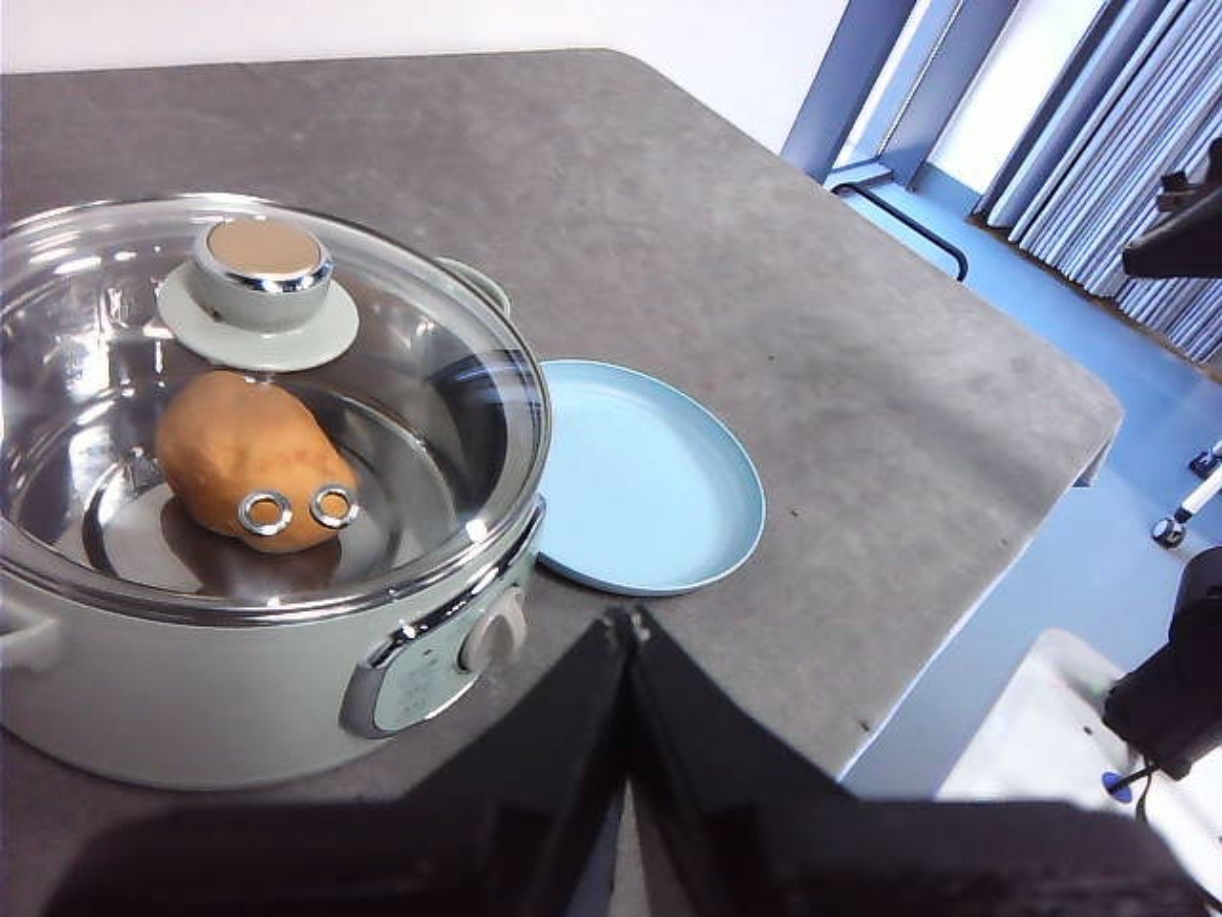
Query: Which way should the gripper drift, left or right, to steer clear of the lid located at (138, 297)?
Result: right
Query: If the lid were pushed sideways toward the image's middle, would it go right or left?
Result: right
